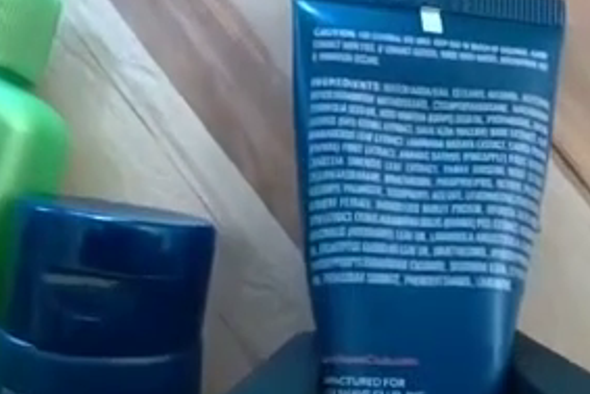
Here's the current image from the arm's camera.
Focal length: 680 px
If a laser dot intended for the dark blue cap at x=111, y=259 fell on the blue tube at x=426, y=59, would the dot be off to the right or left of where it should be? Right
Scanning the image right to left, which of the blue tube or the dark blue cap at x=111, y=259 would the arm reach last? The dark blue cap
